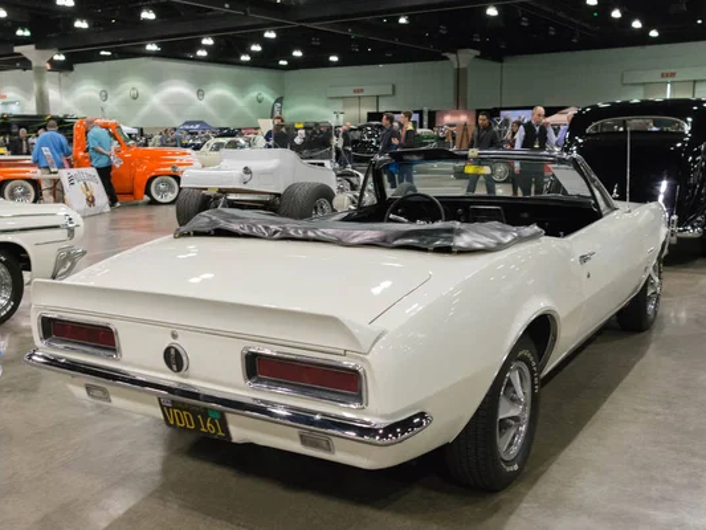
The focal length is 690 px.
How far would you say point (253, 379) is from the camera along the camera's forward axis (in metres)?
2.27

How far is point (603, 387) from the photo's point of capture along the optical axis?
153 inches

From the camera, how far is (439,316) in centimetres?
220

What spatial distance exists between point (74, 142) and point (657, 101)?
10024 millimetres

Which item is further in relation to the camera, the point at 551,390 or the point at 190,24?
the point at 190,24

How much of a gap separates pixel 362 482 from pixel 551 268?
1200mm

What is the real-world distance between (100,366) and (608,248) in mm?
2575

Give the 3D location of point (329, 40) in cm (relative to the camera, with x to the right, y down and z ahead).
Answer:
(-105, -990, 3041)

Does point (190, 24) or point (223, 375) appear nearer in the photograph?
point (223, 375)

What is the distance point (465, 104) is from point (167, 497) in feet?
107

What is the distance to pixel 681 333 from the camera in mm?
4900

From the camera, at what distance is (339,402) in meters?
2.10

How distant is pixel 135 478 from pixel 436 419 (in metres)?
1.49

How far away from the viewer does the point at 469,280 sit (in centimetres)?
239

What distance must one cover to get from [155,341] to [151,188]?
40.7ft

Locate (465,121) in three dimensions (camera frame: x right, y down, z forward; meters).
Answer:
(4.73, -6.03, 28.86)

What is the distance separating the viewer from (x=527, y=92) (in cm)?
3327

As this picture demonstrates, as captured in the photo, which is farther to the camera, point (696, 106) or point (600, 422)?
point (696, 106)

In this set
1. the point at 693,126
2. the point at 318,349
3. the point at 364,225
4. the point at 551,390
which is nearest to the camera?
the point at 318,349

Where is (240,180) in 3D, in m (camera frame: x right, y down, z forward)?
(-1.39, -1.04, 8.52)

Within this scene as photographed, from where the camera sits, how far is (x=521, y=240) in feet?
9.29

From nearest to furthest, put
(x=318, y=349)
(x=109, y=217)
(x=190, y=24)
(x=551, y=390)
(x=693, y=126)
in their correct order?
(x=318, y=349) → (x=551, y=390) → (x=693, y=126) → (x=109, y=217) → (x=190, y=24)

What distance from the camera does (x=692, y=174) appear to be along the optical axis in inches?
291
